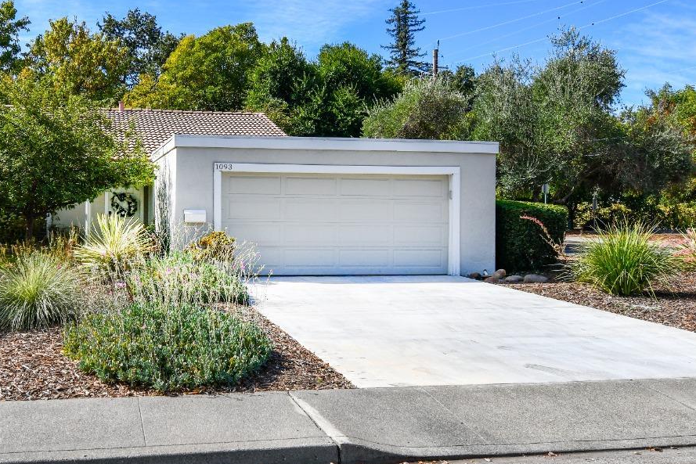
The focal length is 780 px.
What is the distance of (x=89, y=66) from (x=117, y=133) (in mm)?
19661

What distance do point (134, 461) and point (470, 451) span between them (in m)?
2.15

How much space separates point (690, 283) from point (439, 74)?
2623 centimetres

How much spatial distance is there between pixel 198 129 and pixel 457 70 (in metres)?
25.2

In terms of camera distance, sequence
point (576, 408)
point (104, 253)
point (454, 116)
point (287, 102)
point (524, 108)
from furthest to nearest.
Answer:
1. point (287, 102)
2. point (454, 116)
3. point (524, 108)
4. point (104, 253)
5. point (576, 408)

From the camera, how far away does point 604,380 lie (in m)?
7.06

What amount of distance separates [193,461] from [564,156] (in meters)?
24.4

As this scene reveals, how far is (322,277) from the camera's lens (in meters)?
15.2

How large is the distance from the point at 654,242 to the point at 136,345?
9462mm

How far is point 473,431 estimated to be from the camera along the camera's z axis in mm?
5528

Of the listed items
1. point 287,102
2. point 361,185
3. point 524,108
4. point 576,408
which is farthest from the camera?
point 287,102

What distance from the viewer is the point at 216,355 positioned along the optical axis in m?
6.50

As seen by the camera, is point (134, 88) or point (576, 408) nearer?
point (576, 408)

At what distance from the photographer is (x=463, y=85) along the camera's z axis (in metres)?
41.7

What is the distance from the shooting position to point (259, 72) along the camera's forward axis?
39.5m

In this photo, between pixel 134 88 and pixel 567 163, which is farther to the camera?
pixel 134 88

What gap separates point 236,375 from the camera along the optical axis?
6409mm

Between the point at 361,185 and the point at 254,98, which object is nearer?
the point at 361,185

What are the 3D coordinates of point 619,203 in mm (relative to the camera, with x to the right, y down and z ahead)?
(11202, -1227, 33241)

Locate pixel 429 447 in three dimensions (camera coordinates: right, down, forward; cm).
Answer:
(52, 141, 519)

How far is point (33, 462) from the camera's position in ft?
14.7

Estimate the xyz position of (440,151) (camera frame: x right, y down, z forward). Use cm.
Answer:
(184, -163, 1585)

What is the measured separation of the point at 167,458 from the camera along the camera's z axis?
4693 millimetres
